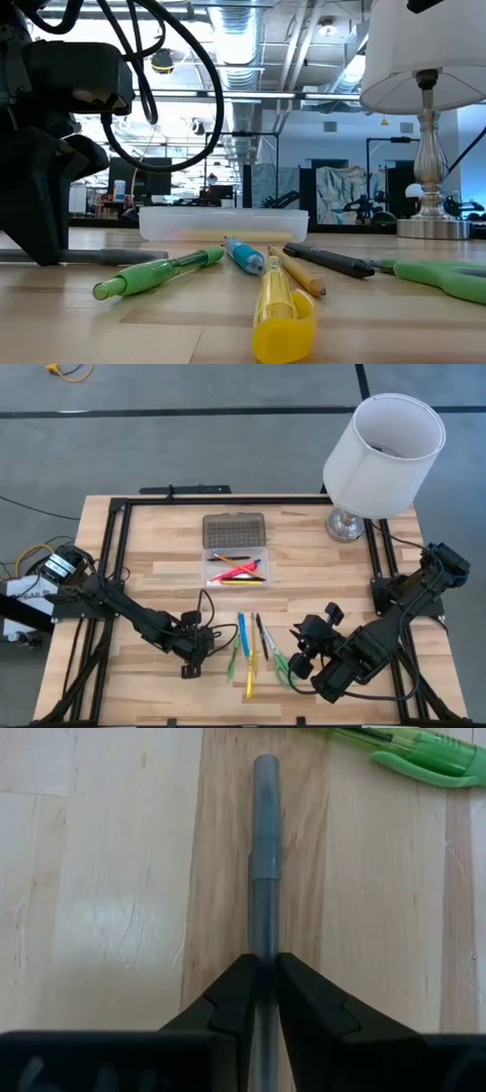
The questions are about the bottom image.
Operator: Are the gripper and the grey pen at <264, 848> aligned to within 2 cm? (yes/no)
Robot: No
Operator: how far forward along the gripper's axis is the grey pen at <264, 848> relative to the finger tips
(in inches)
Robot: Around 0.2 in
